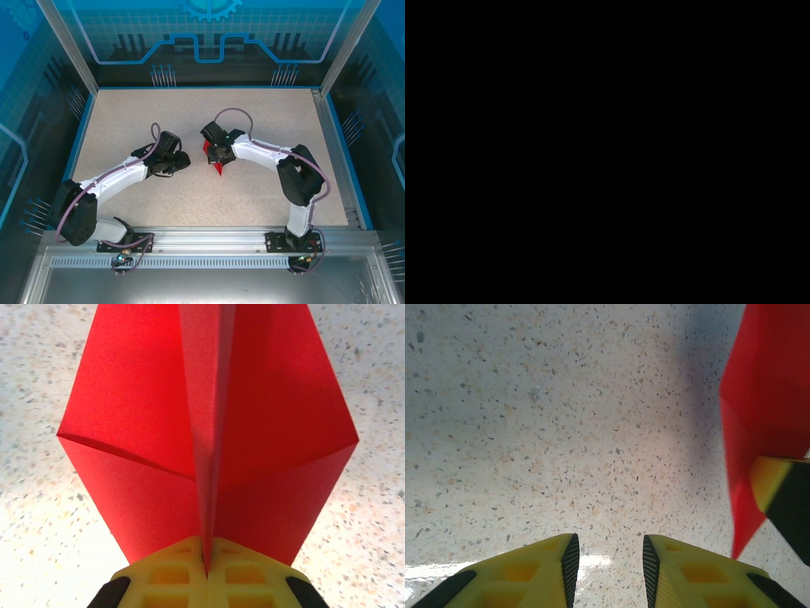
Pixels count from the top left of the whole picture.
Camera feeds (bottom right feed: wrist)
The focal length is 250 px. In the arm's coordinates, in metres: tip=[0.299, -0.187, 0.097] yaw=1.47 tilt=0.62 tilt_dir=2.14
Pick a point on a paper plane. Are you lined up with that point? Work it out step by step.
Paper plane: pixel (759, 405)
Going straight down, the gripper lands at: (550, 493)
Gap right in the image ≈ 0.121 m
Gap up in the image ≈ 0.059 m
Image right, in the arm's axes = (cos(yaw), sin(yaw)) = (cos(1.47), sin(1.47)) = (0.101, 0.995)
Image up, in the arm's axes = (-sin(yaw), cos(yaw)) = (-0.995, 0.101)
Move = gap right * image right + gap up * image up = 0.121 * (0.101, 0.995) + 0.059 * (-0.995, 0.101) = (-0.046, 0.126) m
New position = tip + move = (0.299, -0.187) + (-0.046, 0.126) = (0.253, -0.061) m
Distance to move = sqrt((-0.046)^2 + 0.126^2) = 0.134 m
Lined up (within 0.02 m)? 0.134 >= 0.02, so no
